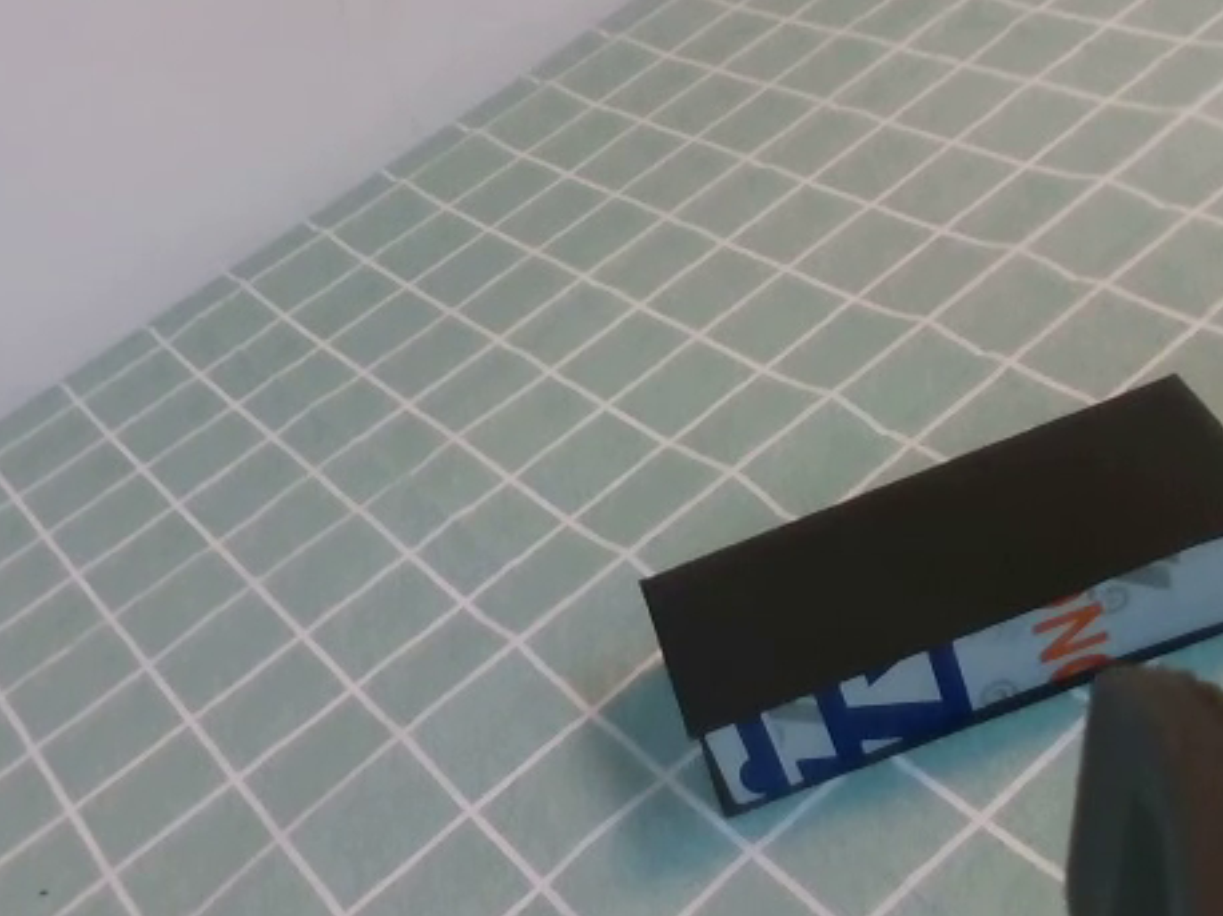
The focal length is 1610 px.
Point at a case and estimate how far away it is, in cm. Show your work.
Position in the image: (962, 570)
Endpoints: (933, 469), (1022, 707)
Apparent size = sqrt((1022 - 933)^2 + (707 - 469)^2) = 254 px
Physical size ≈ 7.4 cm
Depth = focal length * physical size / apparent size = 1610 * 7.4 / 254 = 46.9 cm
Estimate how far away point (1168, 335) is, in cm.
54.0
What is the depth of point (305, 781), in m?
0.524
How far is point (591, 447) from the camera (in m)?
0.602
